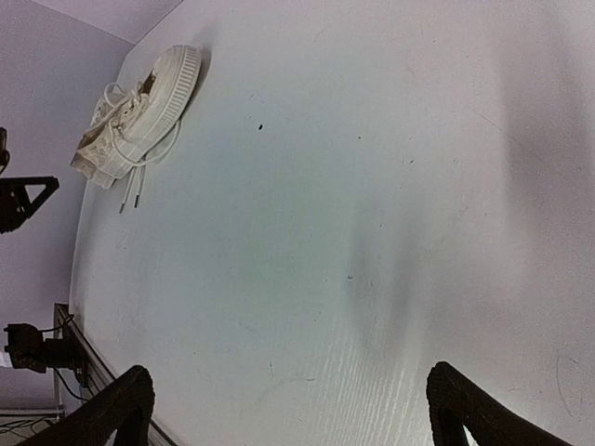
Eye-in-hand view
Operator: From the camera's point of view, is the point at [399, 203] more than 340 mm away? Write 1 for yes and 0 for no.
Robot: 0
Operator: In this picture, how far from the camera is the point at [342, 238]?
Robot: 200 mm.
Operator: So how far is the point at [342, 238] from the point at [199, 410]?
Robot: 218 mm.
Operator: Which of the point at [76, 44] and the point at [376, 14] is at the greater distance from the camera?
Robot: The point at [76, 44].
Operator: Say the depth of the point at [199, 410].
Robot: 264 mm.
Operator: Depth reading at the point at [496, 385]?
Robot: 124 mm.
